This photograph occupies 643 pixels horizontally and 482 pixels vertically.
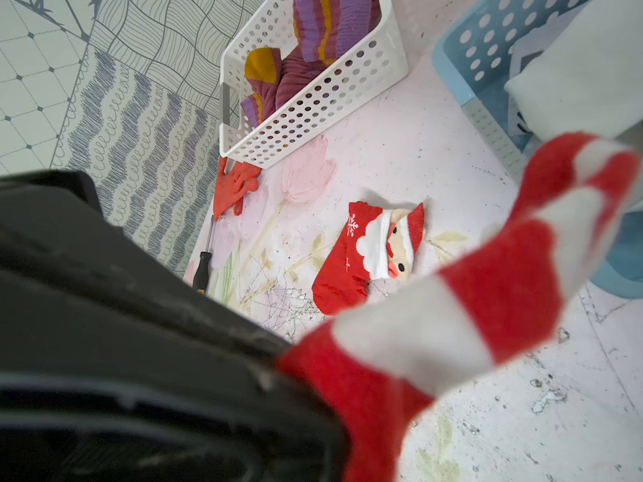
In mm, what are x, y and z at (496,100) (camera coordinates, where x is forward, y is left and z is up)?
(254, -163, 122)

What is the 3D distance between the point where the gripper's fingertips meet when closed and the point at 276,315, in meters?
0.320

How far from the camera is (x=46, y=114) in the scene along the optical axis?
40.4 cm

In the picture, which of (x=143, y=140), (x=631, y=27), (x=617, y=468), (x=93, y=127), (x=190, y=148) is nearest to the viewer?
(x=631, y=27)

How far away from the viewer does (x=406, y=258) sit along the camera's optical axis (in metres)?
0.276

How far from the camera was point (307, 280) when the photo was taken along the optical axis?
1.238ft

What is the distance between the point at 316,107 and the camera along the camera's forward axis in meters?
0.347

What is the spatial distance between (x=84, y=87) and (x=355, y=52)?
0.445 metres

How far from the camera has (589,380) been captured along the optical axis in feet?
0.646

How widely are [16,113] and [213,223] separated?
0.320m

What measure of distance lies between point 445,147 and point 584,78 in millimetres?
122

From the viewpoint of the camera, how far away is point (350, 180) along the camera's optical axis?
35.7 centimetres

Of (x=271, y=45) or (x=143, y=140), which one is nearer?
(x=271, y=45)

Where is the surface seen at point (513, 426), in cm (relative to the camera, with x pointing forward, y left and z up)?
(21.9, -15.0, -13.6)

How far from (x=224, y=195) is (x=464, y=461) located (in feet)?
1.603

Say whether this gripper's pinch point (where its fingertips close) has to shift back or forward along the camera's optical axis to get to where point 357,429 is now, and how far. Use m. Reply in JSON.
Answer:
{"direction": "back", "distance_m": 0.053}

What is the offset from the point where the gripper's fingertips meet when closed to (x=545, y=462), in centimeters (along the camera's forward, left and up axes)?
(10.8, -16.6, -10.2)

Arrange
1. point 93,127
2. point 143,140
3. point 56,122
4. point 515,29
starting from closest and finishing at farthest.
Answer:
1. point 515,29
2. point 56,122
3. point 93,127
4. point 143,140

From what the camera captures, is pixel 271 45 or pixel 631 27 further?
pixel 271 45

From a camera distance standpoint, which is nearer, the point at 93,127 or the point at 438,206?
the point at 438,206

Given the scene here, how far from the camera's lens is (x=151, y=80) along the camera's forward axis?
0.476 m

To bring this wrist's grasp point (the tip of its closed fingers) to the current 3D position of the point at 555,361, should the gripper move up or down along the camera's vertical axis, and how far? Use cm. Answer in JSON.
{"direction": "down", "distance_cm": 3.6}

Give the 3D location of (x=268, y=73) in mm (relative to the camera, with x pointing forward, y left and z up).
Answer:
(383, 77, 226)

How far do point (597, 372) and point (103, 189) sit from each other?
69.1 centimetres

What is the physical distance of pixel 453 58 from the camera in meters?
0.227

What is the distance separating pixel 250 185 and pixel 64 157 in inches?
12.26

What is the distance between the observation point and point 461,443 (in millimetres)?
238
